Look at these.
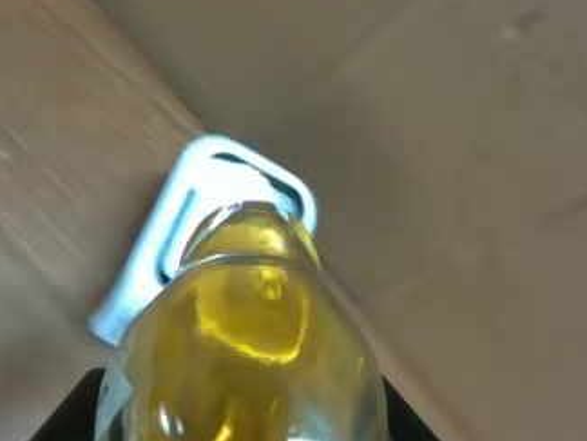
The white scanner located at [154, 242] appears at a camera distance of 12 inches.
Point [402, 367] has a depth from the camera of 18 inches.
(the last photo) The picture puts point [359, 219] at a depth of 16 inches.
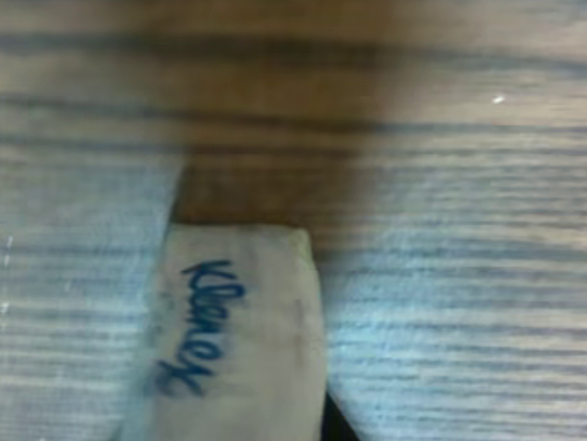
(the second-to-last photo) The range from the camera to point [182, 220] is 12 inches.
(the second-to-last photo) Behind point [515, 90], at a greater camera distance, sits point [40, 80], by 3 inches.
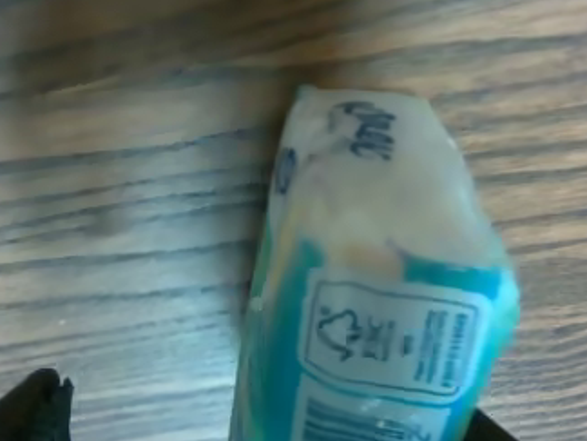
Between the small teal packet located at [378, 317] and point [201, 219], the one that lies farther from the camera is point [201, 219].
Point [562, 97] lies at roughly 4 inches from the camera.
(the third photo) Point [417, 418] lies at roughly 3 inches from the camera.
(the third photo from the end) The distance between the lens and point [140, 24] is 17 inches.
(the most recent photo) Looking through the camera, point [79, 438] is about 5 inches away.
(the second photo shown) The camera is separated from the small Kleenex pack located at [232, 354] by 3 inches.
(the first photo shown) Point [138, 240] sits 15 inches from the camera.
